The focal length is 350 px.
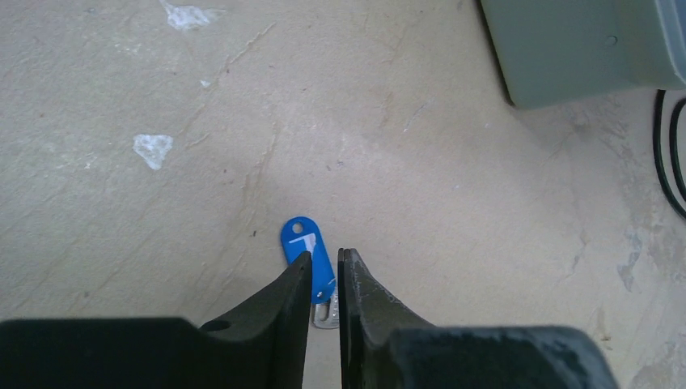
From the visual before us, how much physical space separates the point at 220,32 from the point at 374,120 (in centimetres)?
10.0

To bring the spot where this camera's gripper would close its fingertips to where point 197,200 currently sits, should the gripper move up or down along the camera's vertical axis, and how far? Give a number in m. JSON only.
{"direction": "up", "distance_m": 0.023}

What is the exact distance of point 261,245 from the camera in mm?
184

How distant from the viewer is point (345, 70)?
213 millimetres

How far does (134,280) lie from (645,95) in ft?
1.645

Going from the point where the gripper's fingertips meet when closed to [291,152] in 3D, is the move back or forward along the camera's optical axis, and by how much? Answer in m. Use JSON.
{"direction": "forward", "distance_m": 0.046}

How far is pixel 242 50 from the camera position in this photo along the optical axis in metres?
0.186

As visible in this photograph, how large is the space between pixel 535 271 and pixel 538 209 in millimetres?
51

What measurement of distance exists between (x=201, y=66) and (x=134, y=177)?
0.065 m

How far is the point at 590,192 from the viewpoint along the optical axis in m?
0.320

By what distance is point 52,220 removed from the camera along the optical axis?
0.146 m

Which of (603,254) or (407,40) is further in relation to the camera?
(603,254)

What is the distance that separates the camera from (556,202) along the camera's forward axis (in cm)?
29.6

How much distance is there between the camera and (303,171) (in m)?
0.197

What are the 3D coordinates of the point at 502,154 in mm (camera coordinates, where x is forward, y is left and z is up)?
(270, -120, 34)

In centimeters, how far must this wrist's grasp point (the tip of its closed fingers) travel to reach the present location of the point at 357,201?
6.8

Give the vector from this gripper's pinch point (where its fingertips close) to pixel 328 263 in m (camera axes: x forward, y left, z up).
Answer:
(0.048, 0.004, -0.013)

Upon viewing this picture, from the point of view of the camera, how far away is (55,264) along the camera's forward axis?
0.146 meters

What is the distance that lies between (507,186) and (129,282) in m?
0.256

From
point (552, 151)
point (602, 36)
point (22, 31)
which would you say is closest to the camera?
point (22, 31)

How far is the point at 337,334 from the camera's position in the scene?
0.649 ft

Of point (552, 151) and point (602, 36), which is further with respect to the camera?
point (552, 151)

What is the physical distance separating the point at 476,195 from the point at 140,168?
0.702 feet

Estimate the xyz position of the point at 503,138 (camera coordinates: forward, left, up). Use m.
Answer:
(0.271, -0.122, 0.046)

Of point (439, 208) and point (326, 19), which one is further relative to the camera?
point (439, 208)

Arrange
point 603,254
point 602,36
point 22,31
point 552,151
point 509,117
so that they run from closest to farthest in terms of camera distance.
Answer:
1. point 22,31
2. point 602,36
3. point 509,117
4. point 552,151
5. point 603,254

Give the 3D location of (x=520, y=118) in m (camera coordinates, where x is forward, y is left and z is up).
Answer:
(0.282, -0.140, 0.064)
